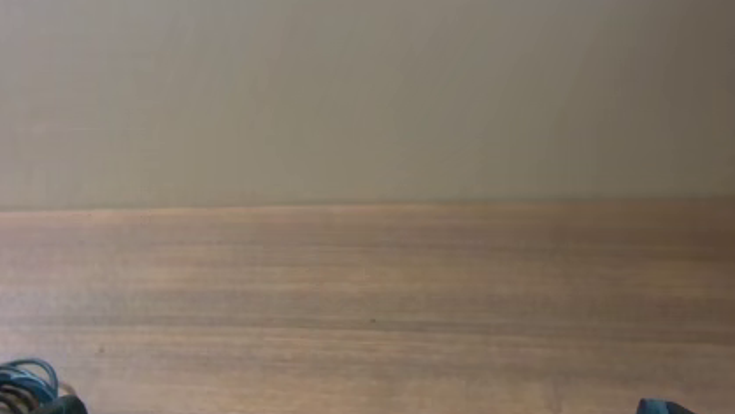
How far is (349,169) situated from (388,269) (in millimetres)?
163

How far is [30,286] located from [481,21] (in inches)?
19.28

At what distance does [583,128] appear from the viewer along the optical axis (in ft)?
1.917

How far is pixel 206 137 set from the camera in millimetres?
632

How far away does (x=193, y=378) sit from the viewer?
15.36 inches

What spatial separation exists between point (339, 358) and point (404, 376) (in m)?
0.049

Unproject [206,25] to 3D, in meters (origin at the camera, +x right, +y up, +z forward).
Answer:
(-0.163, 0.184, 0.578)

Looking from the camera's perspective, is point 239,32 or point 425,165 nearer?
point 239,32

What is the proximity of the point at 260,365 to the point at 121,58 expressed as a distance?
38.5cm

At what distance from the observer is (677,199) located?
1.965 feet

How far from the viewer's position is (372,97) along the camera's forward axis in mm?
592

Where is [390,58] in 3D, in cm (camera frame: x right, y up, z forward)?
(2.3, 14.8, 57.3)

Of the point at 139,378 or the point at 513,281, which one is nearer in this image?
the point at 139,378

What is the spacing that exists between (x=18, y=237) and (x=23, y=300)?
0.158m

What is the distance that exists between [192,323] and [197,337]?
0.021 meters

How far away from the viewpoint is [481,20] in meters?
0.548

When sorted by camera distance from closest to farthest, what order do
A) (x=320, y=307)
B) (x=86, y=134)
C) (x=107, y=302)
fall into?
(x=320, y=307), (x=107, y=302), (x=86, y=134)

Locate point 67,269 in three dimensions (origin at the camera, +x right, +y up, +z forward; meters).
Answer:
(-0.290, -0.060, 0.547)

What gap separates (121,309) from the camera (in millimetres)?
475

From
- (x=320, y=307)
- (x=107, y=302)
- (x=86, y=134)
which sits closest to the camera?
(x=320, y=307)

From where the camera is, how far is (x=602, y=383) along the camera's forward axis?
0.358 metres

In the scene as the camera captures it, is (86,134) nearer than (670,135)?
No

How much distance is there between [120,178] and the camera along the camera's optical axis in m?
0.665
